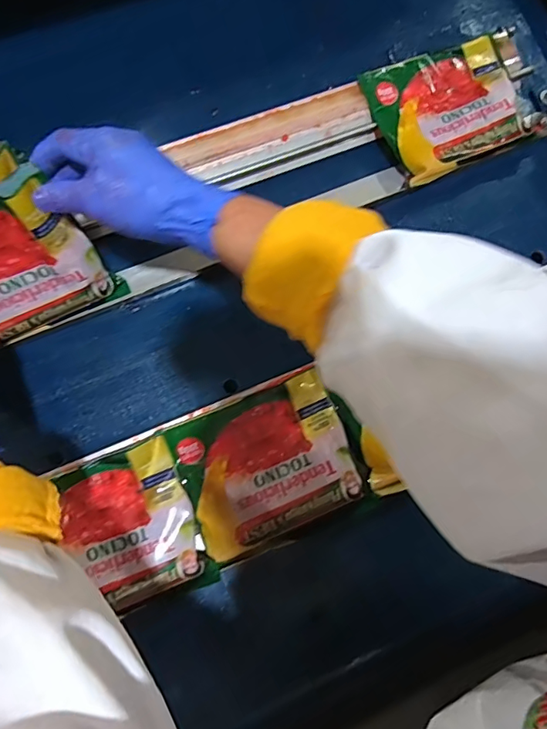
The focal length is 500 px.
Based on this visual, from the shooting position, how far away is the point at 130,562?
39.3 centimetres

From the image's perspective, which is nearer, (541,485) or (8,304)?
(541,485)

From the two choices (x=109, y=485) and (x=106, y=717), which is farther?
(x=109, y=485)

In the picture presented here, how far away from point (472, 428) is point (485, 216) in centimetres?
34.0

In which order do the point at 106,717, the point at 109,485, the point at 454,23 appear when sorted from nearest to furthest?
the point at 106,717
the point at 109,485
the point at 454,23

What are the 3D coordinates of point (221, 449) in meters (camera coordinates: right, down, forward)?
(-0.043, 0.070, 0.415)

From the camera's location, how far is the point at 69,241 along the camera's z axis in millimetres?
394

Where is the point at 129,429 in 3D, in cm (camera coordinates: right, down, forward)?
(-12.5, 5.6, 43.8)

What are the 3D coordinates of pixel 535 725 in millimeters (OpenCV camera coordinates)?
(91, 126, 176)

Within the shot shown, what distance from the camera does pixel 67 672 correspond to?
8.90 inches

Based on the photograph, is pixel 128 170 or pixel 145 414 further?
pixel 145 414

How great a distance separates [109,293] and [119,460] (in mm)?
146

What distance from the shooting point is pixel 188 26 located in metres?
0.565

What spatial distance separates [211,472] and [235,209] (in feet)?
0.712

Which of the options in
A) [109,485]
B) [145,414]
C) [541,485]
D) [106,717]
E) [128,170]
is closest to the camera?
[541,485]

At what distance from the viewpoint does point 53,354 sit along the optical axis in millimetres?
443

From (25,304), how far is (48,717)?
11.70 inches

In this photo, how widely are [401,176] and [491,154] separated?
0.297ft

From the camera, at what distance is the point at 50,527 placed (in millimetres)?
293

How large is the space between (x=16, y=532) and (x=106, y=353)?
19.8 centimetres

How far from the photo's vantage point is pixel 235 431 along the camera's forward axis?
41.5 cm

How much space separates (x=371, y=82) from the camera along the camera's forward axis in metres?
0.470

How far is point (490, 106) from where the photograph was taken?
464 millimetres
